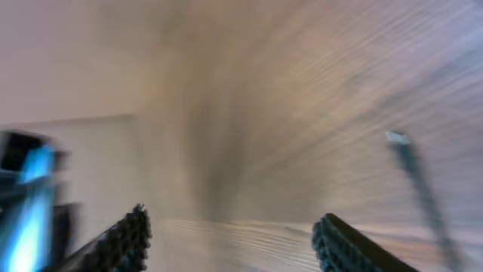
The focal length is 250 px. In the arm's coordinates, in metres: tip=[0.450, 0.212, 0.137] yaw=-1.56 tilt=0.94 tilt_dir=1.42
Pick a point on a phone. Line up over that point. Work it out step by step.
Phone: at (30, 211)
Where the gripper would land: (400, 149)
Error right in the picture ≈ -0.134 m
Error up in the picture ≈ -0.039 m
Picture right, in the arm's axes = (cos(yaw), sin(yaw)) = (cos(-1.56), sin(-1.56)) = (0.011, -1.000)
Picture up, in the arm's axes = (-sin(yaw), cos(yaw)) = (1.000, 0.011)
Move = error right * picture right + error up * picture up = -0.134 * (0.011, -1.000) + (-0.039) * (1.000, 0.011) = (-0.040, 0.134) m
Target = tip + move = (0.450, 0.212) + (-0.040, 0.134) = (0.410, 0.346) m
Length of the move = sqrt((-0.040)^2 + 0.134^2) = 0.140 m
Already lined up (within 0.02 m)? 0.140 >= 0.02, so no
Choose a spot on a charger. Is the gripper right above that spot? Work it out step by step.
Charger: at (400, 140)
Where the gripper would land: (400, 149)
Error right in the picture ≈ -0.002 m
Error up in the picture ≈ 0.006 m
Picture right, in the arm's axes = (cos(yaw), sin(yaw)) = (cos(-1.56), sin(-1.56)) = (0.011, -1.000)
Picture up, in the arm's axes = (-sin(yaw), cos(yaw)) = (1.000, 0.011)
Move = error right * picture right + error up * picture up = -0.002 * (0.011, -1.000) + 0.006 * (1.000, 0.011) = (0.006, 0.002) m
Target = tip + move = (0.450, 0.212) + (0.006, 0.002) = (0.456, 0.214) m
Length of the move = sqrt(0.006^2 + 0.002^2) = 0.006 m
Lined up (within 0.02 m)? 0.006 < 0.02, so yes
